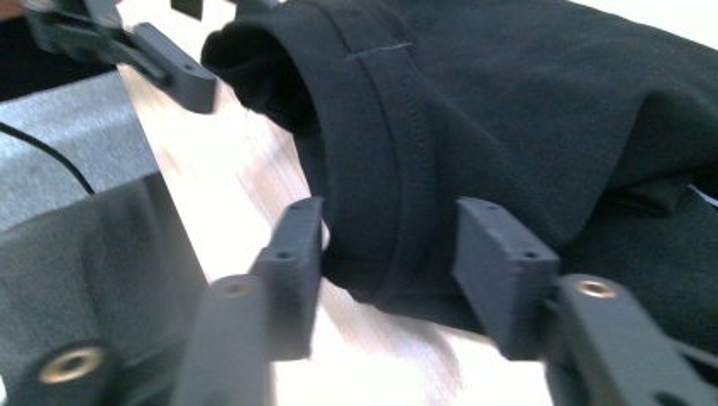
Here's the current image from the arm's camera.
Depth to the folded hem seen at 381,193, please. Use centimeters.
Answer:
That's 10.1 centimeters.
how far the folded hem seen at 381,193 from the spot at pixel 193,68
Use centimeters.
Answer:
About 10.4 centimeters.
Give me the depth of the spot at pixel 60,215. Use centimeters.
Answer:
28.8 centimeters, roughly.
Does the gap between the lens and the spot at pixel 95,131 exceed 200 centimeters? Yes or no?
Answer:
No.
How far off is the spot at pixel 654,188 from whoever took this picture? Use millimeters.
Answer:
Around 142 millimeters.
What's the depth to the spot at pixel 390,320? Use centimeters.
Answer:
Looks like 13.2 centimeters.
